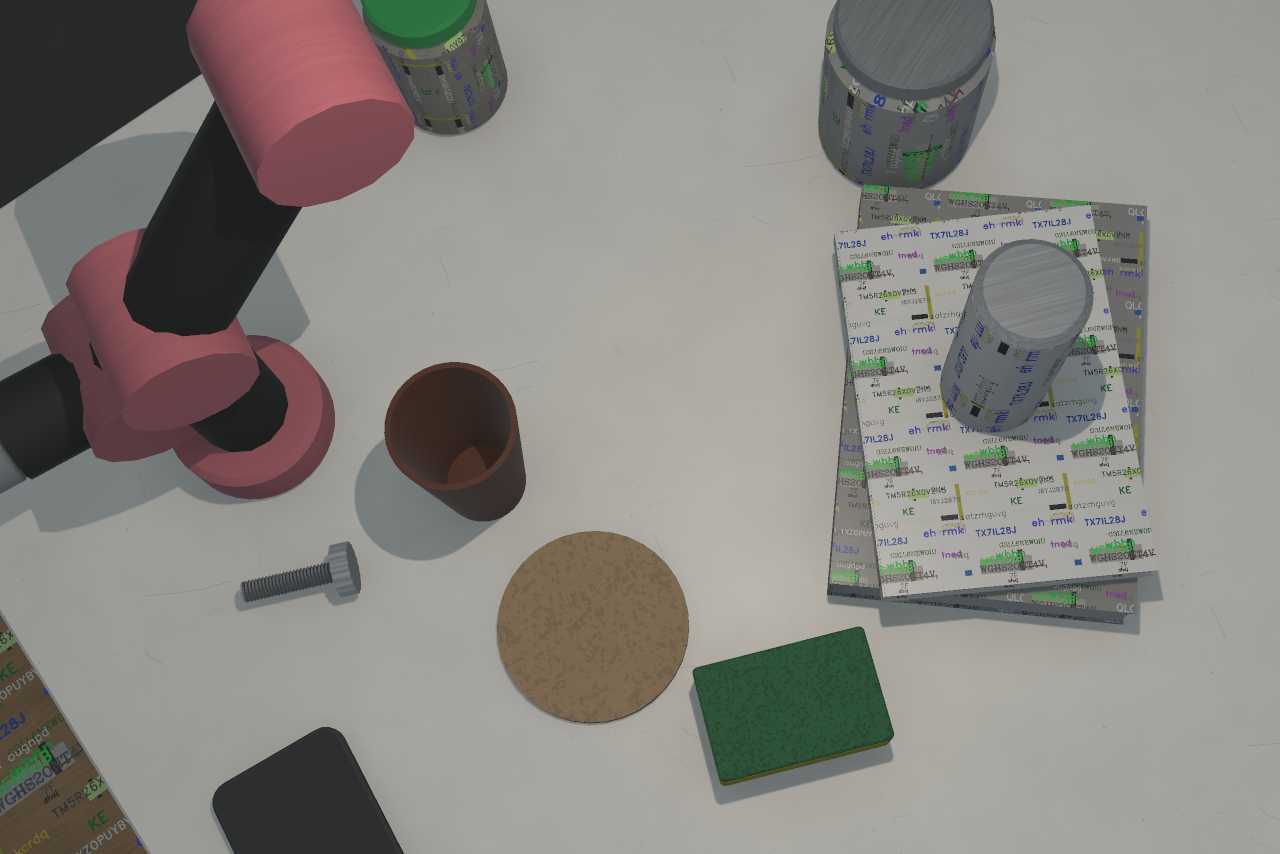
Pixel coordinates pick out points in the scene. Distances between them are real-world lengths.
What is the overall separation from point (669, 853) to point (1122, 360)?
0.353 metres

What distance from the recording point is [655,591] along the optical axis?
2.793ft

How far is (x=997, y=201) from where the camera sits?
34.46 inches

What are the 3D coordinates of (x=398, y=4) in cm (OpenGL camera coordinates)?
(-12.9, 22.5, -84.4)

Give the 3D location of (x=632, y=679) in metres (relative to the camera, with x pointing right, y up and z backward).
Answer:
(-0.004, -0.134, -0.838)

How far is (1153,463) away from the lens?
0.858 metres

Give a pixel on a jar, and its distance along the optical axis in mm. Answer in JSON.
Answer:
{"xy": [903, 87], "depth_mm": 801}

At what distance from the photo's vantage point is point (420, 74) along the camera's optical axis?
87.1cm

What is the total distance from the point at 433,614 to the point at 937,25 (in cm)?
40.8

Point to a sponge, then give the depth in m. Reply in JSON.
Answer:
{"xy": [792, 706], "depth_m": 0.802}

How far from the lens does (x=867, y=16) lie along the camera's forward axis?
0.813 m

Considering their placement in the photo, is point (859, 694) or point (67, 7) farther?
point (67, 7)

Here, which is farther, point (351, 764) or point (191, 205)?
point (351, 764)

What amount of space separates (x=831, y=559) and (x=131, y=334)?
0.364 metres

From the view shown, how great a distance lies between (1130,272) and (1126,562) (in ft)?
0.540

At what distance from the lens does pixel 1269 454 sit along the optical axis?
85.5 cm

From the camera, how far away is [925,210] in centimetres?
87.6

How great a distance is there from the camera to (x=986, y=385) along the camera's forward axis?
2.482 ft
